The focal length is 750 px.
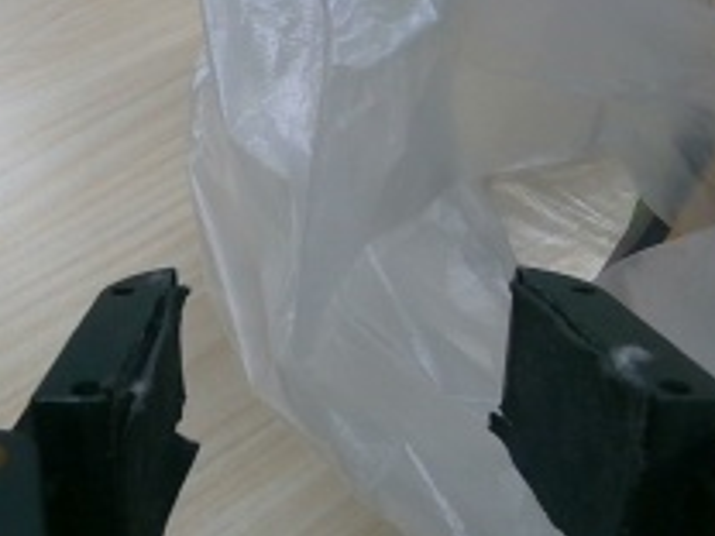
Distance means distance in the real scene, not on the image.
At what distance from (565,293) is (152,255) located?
0.522 ft

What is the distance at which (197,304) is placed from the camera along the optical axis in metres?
0.21

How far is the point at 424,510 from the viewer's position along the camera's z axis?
6.27 inches

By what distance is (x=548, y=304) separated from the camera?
0.09m

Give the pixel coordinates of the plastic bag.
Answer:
[366, 204]

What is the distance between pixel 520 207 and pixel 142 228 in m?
0.12

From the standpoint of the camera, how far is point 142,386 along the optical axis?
77 millimetres

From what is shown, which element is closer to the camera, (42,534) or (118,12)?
(42,534)

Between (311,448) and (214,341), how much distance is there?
0.139 feet

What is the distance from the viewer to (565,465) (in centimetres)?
8.6

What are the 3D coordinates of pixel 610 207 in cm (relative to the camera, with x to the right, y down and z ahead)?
(7.8, -1.9, 24.1)

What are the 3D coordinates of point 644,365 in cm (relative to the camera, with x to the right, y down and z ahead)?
(2.8, 1.0, 7.7)

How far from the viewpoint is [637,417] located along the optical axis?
0.238 feet

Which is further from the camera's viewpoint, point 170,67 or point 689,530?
point 170,67

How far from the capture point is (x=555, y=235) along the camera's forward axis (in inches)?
9.21

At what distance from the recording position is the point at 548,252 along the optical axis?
0.23m

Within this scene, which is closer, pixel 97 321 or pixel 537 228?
pixel 97 321
